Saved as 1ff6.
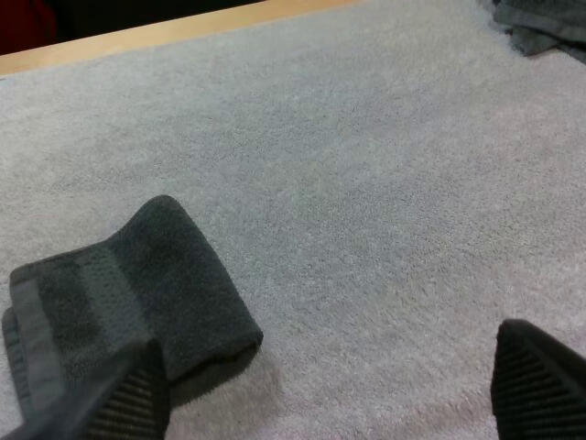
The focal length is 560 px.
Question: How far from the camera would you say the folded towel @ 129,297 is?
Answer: 13.8 inches

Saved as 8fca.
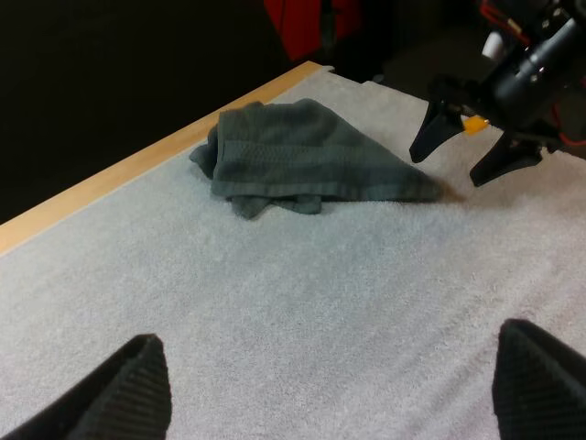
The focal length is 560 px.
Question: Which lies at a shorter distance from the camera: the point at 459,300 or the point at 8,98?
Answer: The point at 459,300

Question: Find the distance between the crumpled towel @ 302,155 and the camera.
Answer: 27.2 inches

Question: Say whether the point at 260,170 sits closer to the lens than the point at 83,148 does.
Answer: Yes

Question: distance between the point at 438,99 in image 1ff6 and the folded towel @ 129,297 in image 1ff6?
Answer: 13.0 inches

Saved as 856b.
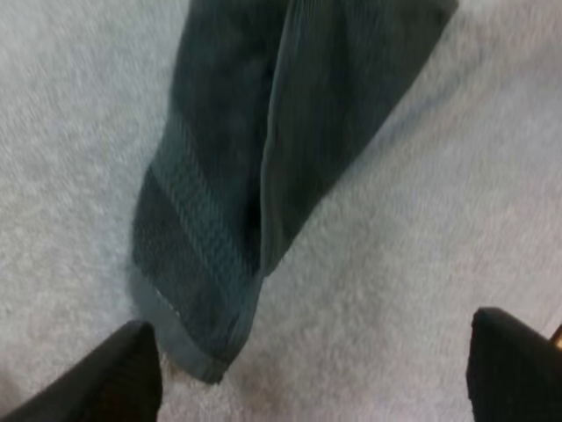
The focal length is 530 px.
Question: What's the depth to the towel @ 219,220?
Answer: 11.8 inches

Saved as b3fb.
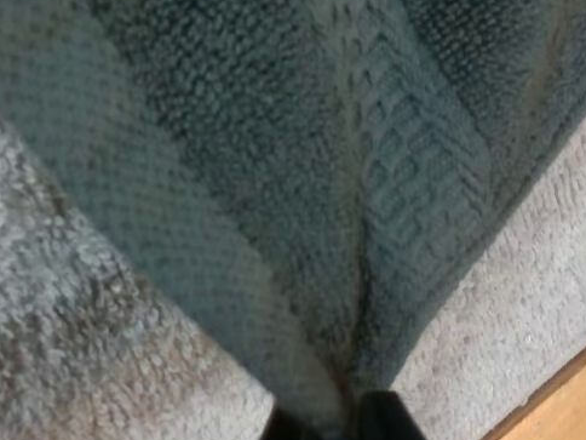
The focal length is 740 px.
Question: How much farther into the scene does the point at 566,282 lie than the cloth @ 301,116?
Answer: 3.7 inches

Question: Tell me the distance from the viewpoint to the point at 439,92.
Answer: 4.8 inches

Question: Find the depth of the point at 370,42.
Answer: 4.4 inches

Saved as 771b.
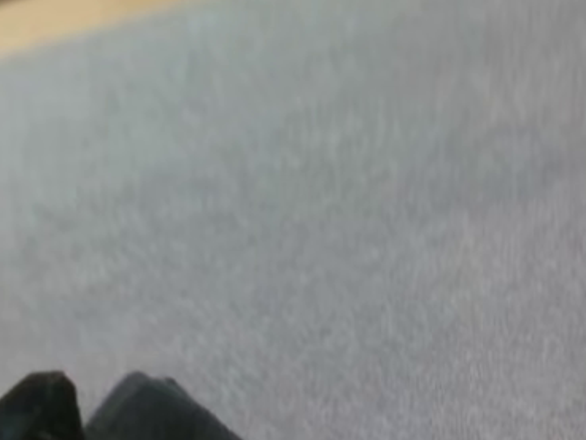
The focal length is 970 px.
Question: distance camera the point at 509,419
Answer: 17.9 inches

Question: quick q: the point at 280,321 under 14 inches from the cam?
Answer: No

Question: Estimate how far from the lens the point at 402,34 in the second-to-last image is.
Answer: 4.6 inches

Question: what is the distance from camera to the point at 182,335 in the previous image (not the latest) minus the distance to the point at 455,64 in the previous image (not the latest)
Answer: 0.9 inches

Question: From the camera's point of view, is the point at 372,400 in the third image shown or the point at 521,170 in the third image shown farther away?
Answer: The point at 521,170 in the third image shown

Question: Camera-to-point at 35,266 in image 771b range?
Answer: 21.2 inches

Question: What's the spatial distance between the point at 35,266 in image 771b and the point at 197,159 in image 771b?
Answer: 4.3 inches

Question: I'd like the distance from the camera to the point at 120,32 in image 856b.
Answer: 13.3 inches

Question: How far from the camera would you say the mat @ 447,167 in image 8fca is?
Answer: 27.3 inches

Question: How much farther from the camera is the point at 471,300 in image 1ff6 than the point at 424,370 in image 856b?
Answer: 2.8 inches

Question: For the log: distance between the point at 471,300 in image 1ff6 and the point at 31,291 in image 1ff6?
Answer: 11.3 inches

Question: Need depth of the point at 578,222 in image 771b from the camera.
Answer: 20.1 inches

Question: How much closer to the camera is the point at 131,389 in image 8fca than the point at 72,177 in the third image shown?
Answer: 8.7 inches

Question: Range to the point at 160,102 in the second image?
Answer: 36.0 inches

